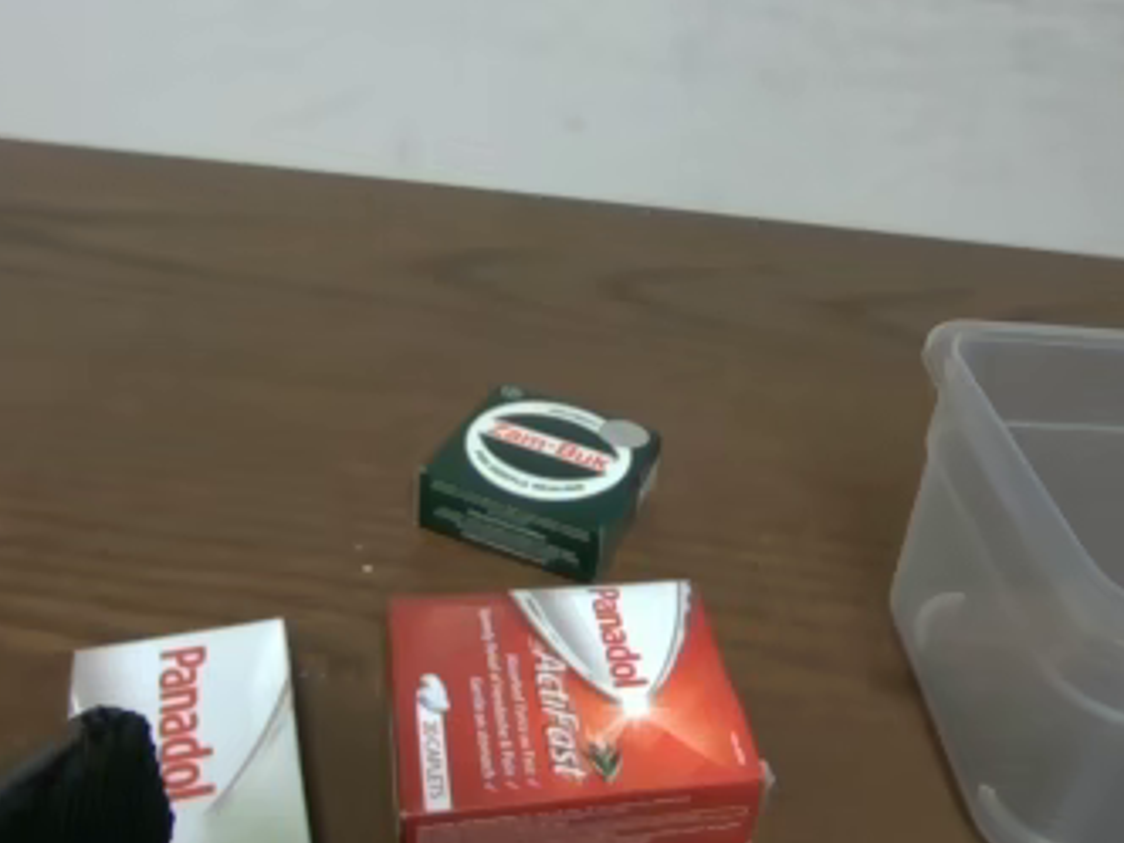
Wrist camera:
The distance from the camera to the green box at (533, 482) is 35.8 cm.
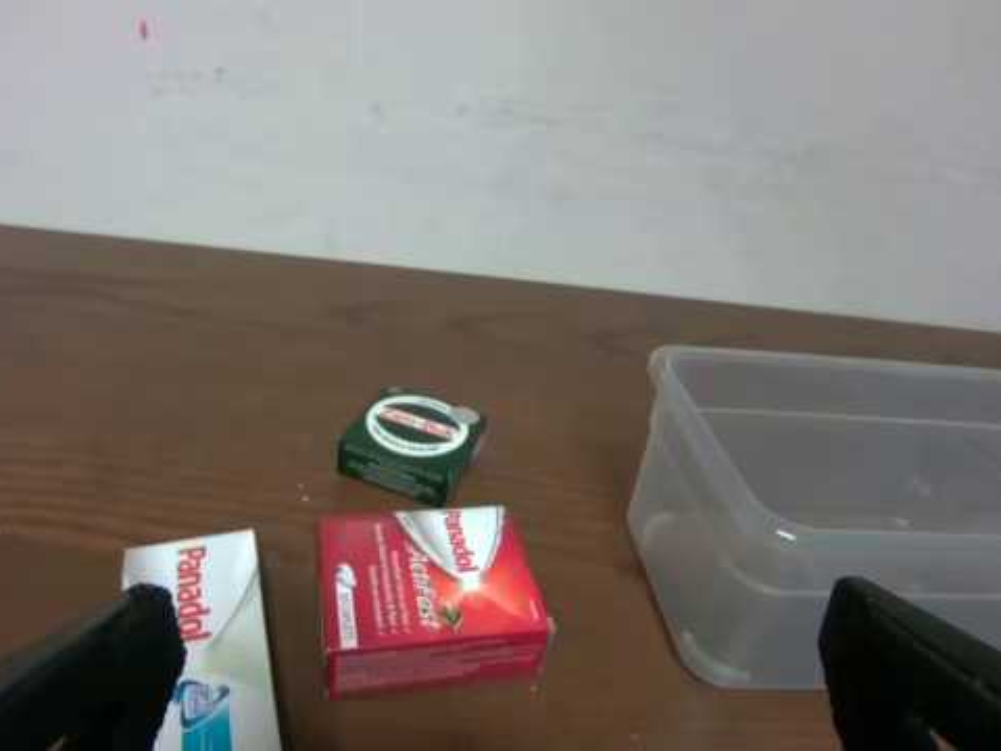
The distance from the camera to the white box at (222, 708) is 22.1 cm.
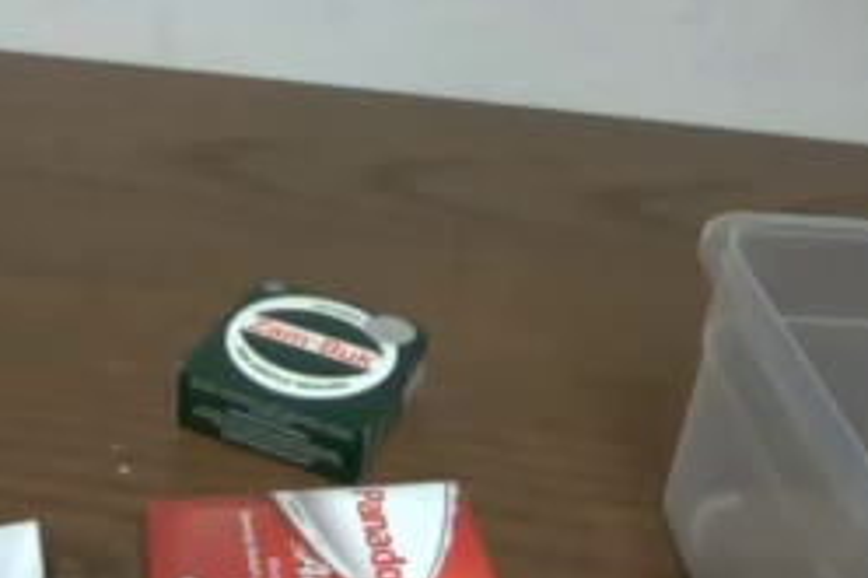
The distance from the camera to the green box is 36.0 cm.
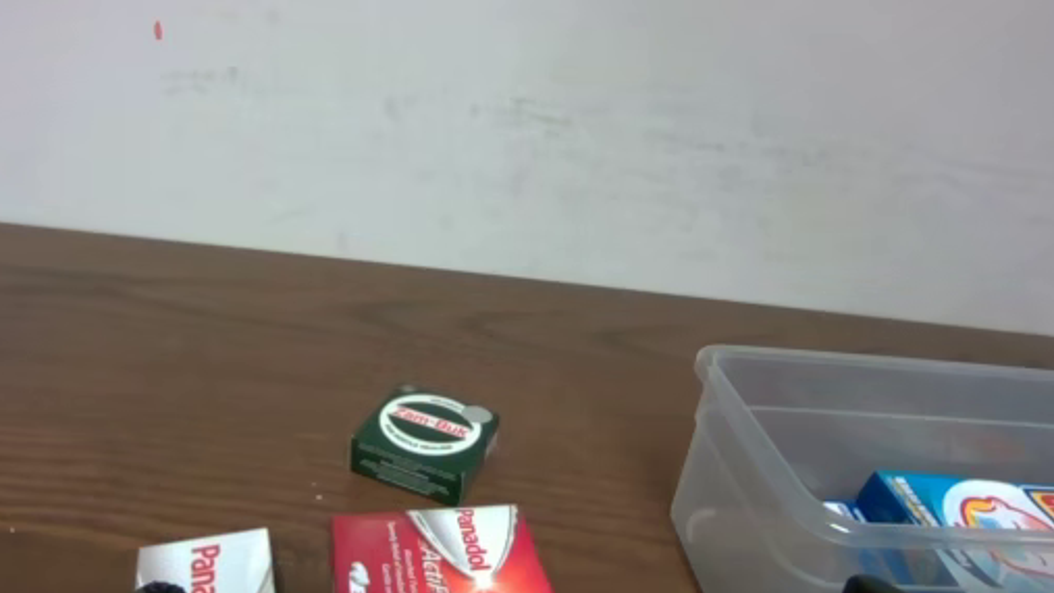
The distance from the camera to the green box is 35.6 cm.
